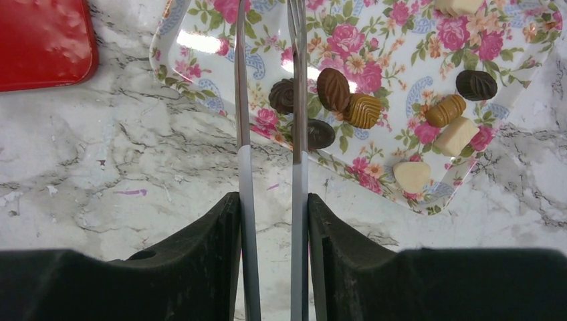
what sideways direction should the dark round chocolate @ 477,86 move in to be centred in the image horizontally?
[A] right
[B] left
B

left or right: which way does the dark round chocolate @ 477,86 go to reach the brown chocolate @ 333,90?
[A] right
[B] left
B

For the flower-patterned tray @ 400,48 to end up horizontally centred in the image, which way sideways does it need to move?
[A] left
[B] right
A

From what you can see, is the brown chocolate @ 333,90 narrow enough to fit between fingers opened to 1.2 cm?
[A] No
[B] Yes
A

